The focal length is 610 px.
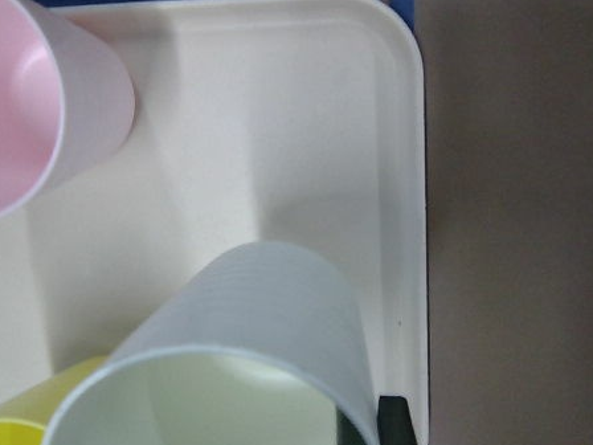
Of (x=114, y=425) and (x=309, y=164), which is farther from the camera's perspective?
(x=309, y=164)

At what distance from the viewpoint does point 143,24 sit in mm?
259

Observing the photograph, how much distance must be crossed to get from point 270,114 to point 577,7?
0.13 metres

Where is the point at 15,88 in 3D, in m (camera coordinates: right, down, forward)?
(-0.118, -0.057, 0.265)

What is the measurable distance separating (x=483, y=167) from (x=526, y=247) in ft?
0.13

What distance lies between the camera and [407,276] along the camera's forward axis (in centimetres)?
26.7

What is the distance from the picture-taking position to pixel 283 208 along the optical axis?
270 mm

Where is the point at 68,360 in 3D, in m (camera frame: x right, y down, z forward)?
(-0.107, 0.065, 0.297)

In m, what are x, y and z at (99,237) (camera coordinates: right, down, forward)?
(-0.088, 0.007, 0.283)

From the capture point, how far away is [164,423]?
18.2 centimetres

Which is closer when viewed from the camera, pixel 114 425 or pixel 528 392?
pixel 114 425

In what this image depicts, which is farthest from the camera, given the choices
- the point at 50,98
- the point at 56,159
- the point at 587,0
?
the point at 50,98

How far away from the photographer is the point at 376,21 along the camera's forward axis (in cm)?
24.4

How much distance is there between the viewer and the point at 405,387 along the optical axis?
27.7cm

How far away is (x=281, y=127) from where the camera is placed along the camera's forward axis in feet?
0.86

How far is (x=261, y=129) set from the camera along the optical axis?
264 millimetres

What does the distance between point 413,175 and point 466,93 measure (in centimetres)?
4.1

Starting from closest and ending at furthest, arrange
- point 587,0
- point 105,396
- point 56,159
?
point 105,396
point 56,159
point 587,0

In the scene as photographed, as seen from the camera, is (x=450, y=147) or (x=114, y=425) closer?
(x=114, y=425)

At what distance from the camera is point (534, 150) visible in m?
0.25

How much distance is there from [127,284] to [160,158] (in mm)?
60

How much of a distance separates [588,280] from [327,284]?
0.467ft

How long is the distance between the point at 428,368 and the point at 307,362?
0.541 ft
